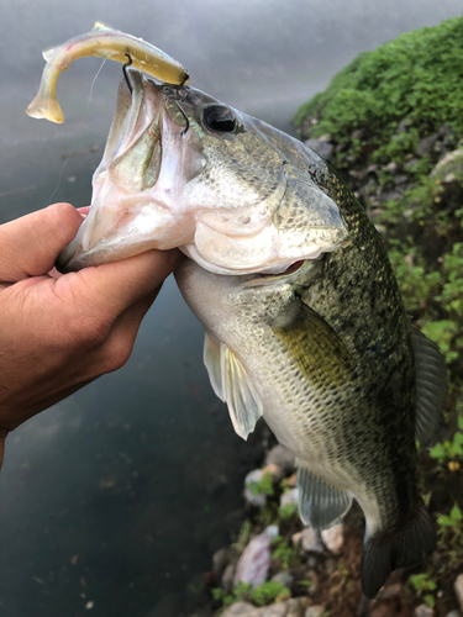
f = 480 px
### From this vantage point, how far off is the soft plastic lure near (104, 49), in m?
0.274

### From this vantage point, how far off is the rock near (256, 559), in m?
0.764

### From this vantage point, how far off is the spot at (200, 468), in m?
0.988

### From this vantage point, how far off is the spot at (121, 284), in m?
0.324

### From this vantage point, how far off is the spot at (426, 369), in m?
0.517

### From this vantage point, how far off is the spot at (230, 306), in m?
0.380

